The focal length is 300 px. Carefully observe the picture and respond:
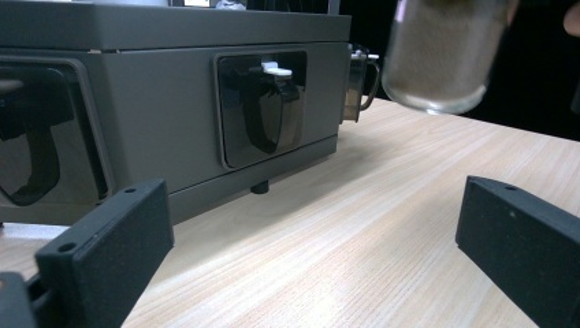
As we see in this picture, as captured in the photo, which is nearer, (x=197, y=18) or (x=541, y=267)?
(x=541, y=267)

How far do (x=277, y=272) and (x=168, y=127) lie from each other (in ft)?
0.36

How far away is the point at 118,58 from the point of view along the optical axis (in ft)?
0.49

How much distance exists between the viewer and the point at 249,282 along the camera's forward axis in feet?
0.56

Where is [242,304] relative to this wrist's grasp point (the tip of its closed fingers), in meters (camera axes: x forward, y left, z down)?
(0.043, 0.035, 0.067)

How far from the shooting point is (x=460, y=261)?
0.19 m

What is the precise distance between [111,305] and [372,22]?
3.614 feet

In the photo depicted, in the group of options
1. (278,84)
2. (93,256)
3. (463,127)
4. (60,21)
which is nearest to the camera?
(93,256)

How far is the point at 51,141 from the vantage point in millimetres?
160

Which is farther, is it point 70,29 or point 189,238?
point 189,238

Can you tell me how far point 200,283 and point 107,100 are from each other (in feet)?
0.36

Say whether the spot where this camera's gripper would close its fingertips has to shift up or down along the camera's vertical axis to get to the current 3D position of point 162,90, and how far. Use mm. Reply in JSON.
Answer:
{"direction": "up", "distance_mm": 50}

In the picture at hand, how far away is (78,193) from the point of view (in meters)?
0.17

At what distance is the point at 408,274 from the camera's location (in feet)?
0.59

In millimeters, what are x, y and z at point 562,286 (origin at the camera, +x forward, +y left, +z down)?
(64, -59, 27)

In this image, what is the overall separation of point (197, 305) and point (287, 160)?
0.494 feet

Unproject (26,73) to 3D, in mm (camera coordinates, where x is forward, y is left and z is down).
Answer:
(145, 130, -45)

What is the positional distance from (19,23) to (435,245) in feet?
0.88

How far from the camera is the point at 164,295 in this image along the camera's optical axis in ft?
0.52

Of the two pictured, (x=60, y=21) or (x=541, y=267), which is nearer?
(x=541, y=267)

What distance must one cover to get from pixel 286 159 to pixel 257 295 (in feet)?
0.44

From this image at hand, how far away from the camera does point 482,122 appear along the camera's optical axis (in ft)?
1.55

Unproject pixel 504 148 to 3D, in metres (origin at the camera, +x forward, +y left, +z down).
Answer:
(0.373, -0.271, -0.021)

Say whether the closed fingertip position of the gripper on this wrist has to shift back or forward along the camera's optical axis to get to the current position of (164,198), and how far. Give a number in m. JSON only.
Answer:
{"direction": "back", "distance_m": 0.027}

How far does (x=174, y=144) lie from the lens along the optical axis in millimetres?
188

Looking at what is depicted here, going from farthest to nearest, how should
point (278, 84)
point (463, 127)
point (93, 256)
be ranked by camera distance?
point (463, 127), point (278, 84), point (93, 256)

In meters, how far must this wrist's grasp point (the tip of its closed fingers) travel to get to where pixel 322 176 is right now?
0.18
